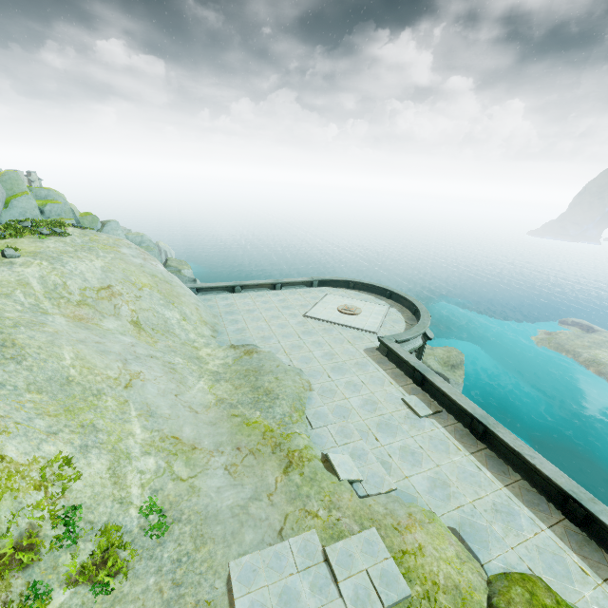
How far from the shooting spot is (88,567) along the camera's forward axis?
7129 millimetres

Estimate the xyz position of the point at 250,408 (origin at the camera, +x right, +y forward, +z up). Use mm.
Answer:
(-2286, 12945, -4470)

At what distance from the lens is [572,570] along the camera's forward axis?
8680 mm

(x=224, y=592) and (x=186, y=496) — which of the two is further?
(x=186, y=496)

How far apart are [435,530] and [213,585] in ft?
20.7

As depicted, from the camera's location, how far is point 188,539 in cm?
816

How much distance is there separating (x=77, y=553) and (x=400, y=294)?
24841mm

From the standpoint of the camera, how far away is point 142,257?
811 inches

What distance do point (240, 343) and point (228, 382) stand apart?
4.55 m

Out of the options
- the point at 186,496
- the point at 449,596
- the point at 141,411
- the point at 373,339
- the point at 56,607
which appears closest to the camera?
the point at 56,607

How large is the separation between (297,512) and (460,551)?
4682 mm

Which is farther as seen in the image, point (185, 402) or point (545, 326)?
point (545, 326)

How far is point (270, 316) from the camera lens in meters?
22.8

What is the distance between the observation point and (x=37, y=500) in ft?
24.5

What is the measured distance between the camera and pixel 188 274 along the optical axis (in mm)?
28281

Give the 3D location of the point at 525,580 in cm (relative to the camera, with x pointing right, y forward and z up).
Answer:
(553, 758, -691)

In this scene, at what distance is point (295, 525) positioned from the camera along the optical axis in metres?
8.70

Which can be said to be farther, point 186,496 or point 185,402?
point 185,402

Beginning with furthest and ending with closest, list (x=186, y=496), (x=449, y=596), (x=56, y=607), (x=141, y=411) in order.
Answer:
1. (x=141, y=411)
2. (x=186, y=496)
3. (x=449, y=596)
4. (x=56, y=607)

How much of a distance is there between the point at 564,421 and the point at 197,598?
42.6m

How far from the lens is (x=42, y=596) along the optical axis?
6.60 meters

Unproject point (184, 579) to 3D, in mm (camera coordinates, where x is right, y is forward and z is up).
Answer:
(-2891, 7371, -6669)

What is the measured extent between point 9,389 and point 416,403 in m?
15.2
